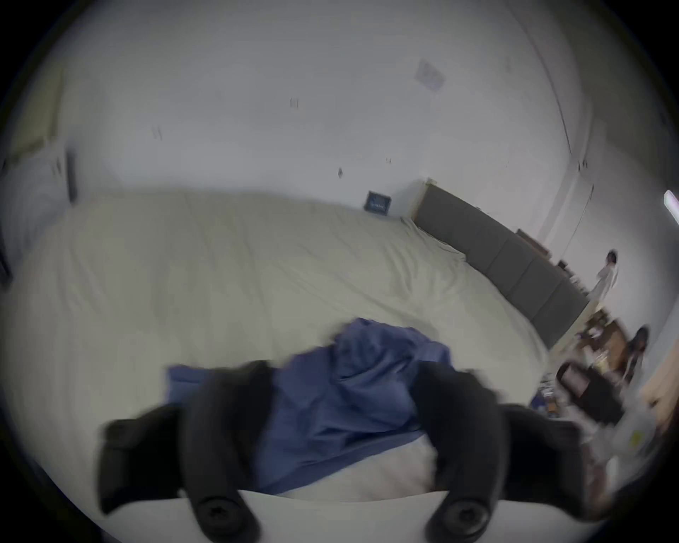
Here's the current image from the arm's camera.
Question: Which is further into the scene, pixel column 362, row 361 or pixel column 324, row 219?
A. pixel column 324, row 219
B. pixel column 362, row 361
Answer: A

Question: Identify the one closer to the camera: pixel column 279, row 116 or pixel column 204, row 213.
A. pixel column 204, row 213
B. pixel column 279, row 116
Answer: A

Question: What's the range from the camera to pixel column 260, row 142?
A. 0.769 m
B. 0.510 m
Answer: A

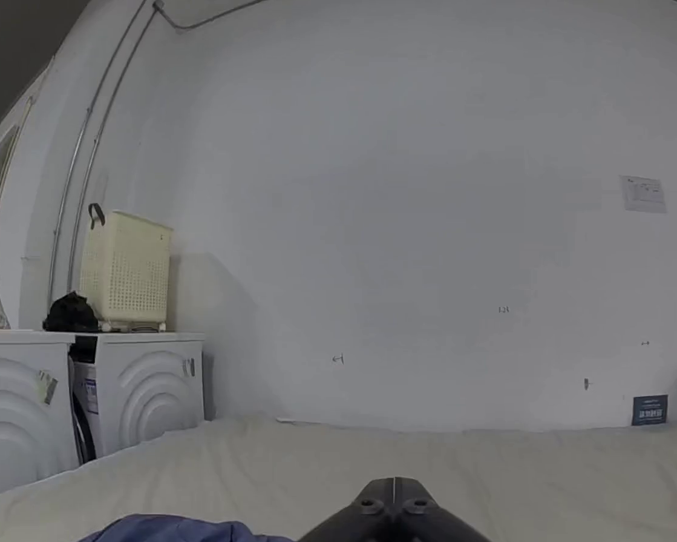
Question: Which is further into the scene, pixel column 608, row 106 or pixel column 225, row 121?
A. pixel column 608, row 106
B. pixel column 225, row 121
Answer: B

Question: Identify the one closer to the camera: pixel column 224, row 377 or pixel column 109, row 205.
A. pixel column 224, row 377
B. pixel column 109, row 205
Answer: A

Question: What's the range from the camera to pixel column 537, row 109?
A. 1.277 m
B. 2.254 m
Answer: A

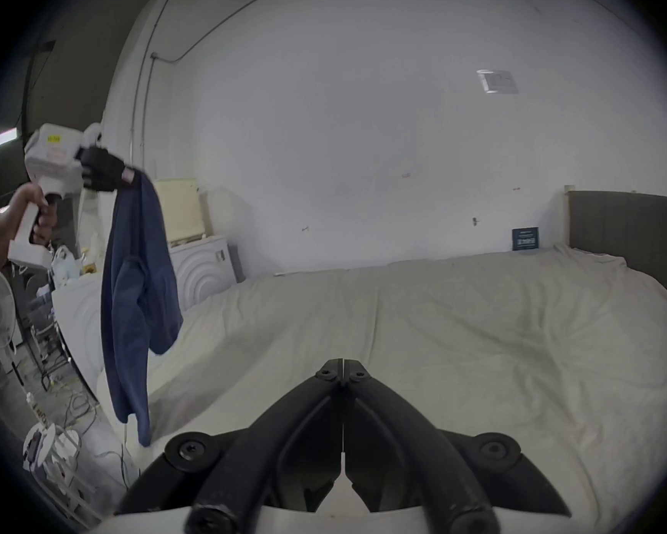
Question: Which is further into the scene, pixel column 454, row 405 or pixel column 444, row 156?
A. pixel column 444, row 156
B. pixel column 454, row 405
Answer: A

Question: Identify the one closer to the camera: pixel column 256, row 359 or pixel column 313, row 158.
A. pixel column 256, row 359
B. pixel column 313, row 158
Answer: A

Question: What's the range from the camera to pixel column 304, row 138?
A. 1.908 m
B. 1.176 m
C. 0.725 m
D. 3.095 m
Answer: B

